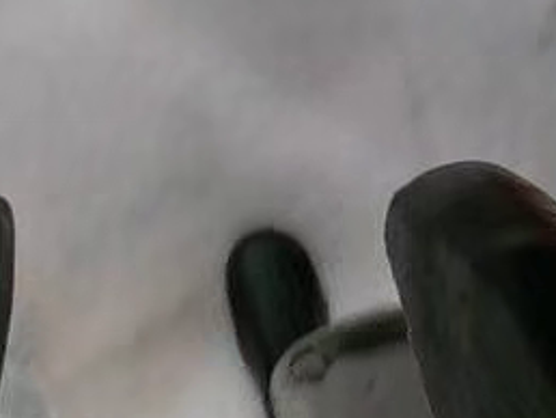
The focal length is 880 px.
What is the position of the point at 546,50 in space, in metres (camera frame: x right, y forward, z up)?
(0.192, 0.667, 0.116)

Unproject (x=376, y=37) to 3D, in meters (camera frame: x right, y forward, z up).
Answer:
(0.069, 0.652, 0.125)

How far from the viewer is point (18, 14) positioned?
620mm

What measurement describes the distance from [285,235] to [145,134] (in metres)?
0.13

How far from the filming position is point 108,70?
631 millimetres

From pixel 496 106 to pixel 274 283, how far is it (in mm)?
208

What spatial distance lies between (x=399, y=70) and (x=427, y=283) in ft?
1.90

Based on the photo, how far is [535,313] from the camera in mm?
75

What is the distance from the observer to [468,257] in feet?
0.28

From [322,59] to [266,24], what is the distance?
1.89 inches

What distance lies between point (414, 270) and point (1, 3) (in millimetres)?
584

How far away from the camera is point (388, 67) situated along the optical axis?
0.66 meters

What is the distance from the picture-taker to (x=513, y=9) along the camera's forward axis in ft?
2.17

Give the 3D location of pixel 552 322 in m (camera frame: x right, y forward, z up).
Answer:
(0.021, 0.074, -0.009)

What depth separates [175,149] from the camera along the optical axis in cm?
64.2

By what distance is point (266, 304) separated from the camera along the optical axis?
2.080ft

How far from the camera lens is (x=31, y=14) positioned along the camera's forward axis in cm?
62.1

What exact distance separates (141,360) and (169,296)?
0.05m
